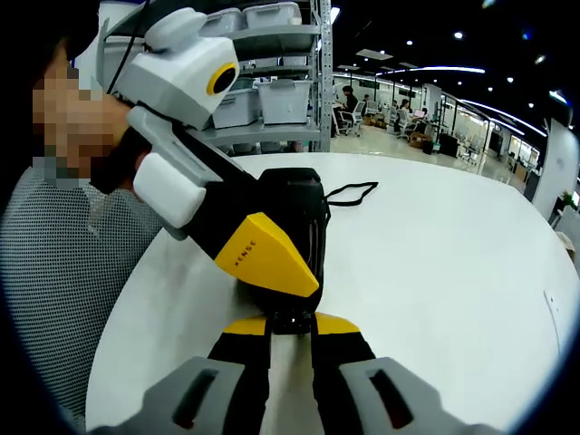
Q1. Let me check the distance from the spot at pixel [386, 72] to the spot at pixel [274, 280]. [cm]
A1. 699.3 cm

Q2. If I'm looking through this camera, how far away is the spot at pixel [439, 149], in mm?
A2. 3365 mm

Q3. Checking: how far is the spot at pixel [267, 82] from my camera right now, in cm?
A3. 81.3 cm

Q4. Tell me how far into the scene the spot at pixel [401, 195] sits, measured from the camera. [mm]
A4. 265 mm

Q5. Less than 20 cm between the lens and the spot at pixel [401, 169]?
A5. nope

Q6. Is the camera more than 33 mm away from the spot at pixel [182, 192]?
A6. yep

